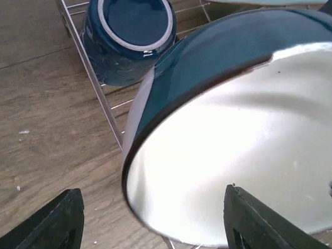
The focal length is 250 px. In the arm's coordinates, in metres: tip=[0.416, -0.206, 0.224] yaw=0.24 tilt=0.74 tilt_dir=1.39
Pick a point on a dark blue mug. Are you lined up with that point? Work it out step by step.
Dark blue mug: pixel (127, 22)
Where the gripper would land if lowered vertically: (151, 201)
Gap right in the image ≈ 0.012 m, ignoring height (the point only appears left of the landing spot because of the viewpoint)
Gap up in the image ≈ 0.138 m
Image right, in the arm's axes = (cos(yaw), sin(yaw)) = (cos(0.24), sin(0.24)) = (0.971, 0.238)
Image up, in the arm's axes = (-sin(yaw), cos(yaw)) = (-0.238, 0.971)
Move = gap right · image right + gap up · image up = 0.012 · (0.971, 0.238) + 0.138 · (-0.238, 0.971) = (-0.021, 0.137) m
New position = tip + move = (0.416, -0.206) + (-0.021, 0.137) = (0.395, -0.069) m
Distance to move = √((-0.021)² + 0.137²) = 0.139 m
Lined up (within 0.02 m)? 0.139 ≥ 0.02, so no
